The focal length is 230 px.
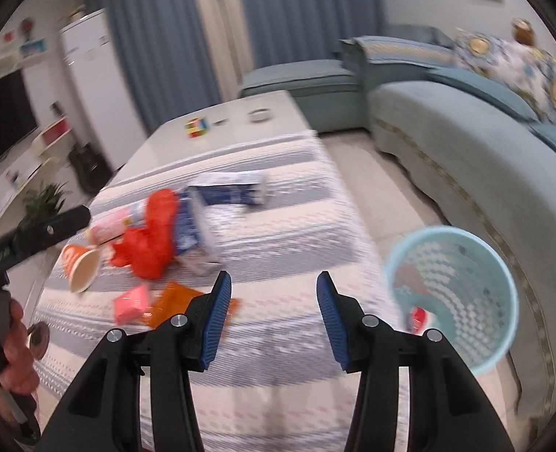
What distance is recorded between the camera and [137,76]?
159.4 cm

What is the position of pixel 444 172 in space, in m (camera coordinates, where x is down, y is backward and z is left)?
(-0.188, -0.623, -0.591)

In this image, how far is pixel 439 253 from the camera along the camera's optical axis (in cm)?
35.3

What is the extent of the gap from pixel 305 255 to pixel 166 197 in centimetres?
19.9

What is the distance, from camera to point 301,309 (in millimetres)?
224

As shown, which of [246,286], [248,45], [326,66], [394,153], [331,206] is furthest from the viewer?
[248,45]

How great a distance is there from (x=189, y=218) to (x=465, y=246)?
1.524ft

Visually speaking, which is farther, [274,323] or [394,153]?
[394,153]

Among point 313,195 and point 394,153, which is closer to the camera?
point 313,195

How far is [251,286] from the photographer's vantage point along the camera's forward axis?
10.05 inches

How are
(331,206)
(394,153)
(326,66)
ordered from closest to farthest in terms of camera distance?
(331,206), (394,153), (326,66)

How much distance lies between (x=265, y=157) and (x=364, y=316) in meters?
0.445

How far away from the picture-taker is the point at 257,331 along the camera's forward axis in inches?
8.43

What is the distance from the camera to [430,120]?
607 millimetres

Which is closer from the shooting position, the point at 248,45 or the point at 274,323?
the point at 274,323

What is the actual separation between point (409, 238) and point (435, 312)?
267mm

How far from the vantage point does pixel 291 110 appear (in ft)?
2.324

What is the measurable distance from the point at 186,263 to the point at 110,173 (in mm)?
2229

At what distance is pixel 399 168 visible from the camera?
3.266ft

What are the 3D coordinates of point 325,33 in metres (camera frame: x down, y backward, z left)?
(-1.870, -1.560, -0.468)

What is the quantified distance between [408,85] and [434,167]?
432 mm

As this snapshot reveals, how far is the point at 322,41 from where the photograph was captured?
163.0cm

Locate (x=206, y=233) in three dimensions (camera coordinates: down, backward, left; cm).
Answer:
(0.9, -28.2, 9.3)
